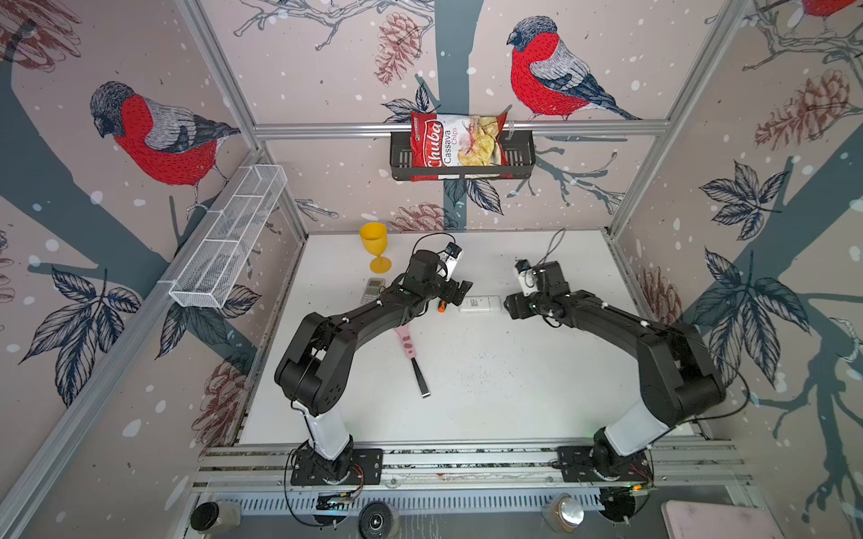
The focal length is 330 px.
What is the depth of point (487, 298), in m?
1.030
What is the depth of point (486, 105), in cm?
93.4
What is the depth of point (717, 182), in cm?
79.3
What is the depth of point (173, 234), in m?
0.702
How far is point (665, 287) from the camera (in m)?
0.998
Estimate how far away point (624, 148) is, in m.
1.006
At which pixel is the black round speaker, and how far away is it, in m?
(376, 519), 0.590 m
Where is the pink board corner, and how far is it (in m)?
(685, 519), 0.662 m
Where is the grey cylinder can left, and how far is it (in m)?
(215, 515), 0.614 m
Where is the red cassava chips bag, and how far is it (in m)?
(438, 138), 0.884 m
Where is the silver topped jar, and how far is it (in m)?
(563, 513), 0.601 m
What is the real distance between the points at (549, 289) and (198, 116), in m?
0.909
